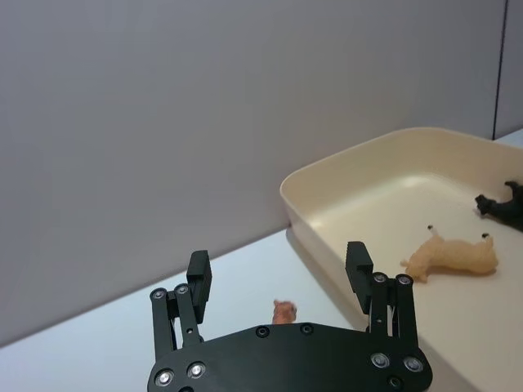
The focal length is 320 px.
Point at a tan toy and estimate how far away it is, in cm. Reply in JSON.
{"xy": [462, 255], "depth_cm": 30.6}
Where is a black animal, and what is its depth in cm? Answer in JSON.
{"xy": [509, 211], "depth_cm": 35.3}
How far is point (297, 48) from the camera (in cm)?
37.8
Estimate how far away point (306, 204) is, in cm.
43.2
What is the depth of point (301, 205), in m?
0.428
